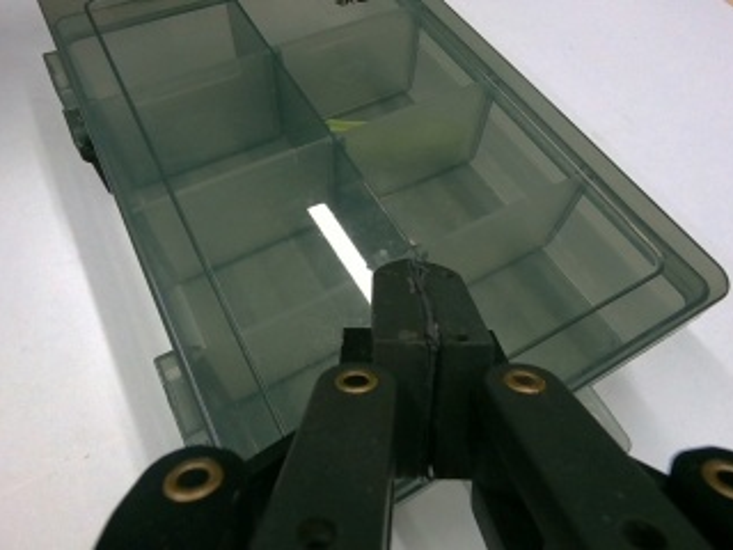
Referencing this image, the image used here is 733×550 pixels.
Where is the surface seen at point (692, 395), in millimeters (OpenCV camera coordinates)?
(107, 39, 161)

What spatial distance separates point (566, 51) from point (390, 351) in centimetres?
23.5

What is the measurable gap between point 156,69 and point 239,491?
0.200 m

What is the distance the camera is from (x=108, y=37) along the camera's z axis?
0.624 ft

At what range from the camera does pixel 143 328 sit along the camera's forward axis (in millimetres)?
165

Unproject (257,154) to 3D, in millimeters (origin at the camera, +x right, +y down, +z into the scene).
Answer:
(-45, -49, 205)

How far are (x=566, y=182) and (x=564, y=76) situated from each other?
0.387 feet

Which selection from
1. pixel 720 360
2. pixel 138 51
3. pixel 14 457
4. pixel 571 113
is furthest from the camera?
pixel 571 113

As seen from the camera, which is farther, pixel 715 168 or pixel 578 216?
pixel 715 168

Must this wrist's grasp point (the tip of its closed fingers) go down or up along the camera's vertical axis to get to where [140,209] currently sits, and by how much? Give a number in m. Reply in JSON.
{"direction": "up", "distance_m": 0.025}

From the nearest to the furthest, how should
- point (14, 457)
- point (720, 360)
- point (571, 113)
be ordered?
point (14, 457) → point (720, 360) → point (571, 113)

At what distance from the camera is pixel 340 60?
0.642ft

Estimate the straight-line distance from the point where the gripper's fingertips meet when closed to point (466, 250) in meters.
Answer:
0.047

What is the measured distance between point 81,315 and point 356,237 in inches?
3.79

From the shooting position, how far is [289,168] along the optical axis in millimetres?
156

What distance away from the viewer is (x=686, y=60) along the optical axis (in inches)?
9.91

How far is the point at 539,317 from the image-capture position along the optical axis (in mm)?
172

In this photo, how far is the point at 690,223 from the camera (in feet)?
0.648

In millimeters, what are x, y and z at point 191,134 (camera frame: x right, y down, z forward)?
(-65, -53, 186)

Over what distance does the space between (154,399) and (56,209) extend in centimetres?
8.9

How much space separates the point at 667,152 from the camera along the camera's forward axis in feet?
0.714

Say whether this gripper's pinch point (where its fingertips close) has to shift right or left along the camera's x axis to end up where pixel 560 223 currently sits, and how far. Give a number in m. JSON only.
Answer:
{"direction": "right", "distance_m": 0.058}

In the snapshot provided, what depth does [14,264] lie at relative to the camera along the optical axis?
6.91 inches

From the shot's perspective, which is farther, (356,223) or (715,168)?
(715,168)

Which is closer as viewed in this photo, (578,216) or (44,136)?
(578,216)

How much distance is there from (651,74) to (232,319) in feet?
0.763

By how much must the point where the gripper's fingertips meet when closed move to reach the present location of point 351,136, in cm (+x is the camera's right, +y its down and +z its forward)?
(-1.4, -5.1, 4.6)
